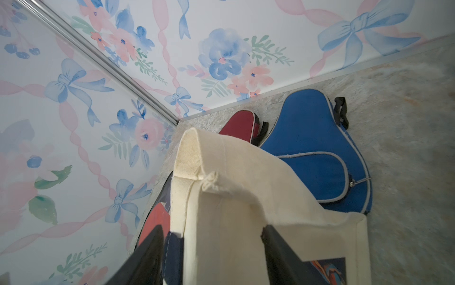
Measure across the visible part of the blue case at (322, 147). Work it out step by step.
True size ≈ 22.2 cm
Edge pixels: (282, 109), (371, 193)
Size in pixels = sqrt((371 - 282)^2 + (193 - 109)^2) = 122 px
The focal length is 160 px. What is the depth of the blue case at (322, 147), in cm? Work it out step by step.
Depth = focal length * true size / size in pixels = 160 * 22.2 / 122 = 29.1 cm
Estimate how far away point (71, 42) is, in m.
0.488
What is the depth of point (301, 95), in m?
0.376
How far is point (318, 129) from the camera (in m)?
0.317
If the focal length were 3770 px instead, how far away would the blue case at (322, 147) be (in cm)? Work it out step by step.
Depth = focal length * true size / size in pixels = 3770 * 22.2 / 122 = 686.0 cm
